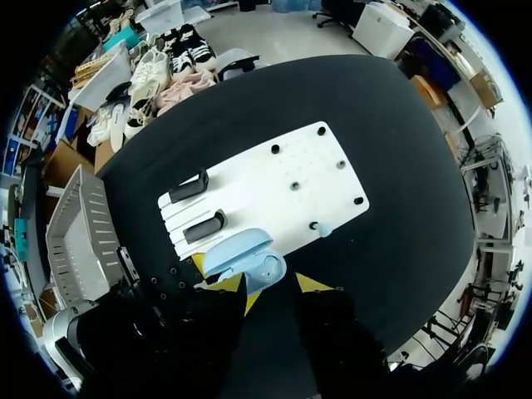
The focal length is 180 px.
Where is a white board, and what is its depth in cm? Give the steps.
Pixel: (250, 186)
Edges: (238, 155), (285, 254)
Size in pixels = sqrt((285 - 238)^2 + (254 - 155)^2) = 110 px
Physical size: about 15.7 cm
Distance = focal length * physical size / size in pixels = 180 * 15.7 / 110 = 25.7 cm
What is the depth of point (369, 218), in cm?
24.9
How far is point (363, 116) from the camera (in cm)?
26.3
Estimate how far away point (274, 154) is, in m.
0.246
